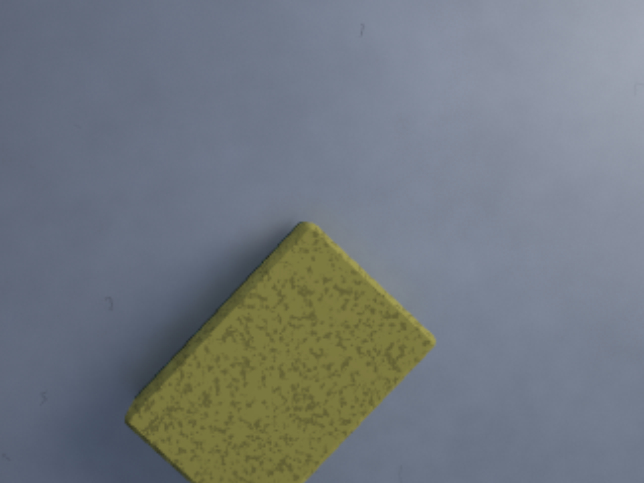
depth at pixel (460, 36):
11.6 in
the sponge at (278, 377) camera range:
10.3 in
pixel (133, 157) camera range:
11.0 in
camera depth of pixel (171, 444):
10.2 in
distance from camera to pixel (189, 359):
10.2 in
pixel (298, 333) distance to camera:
10.3 in
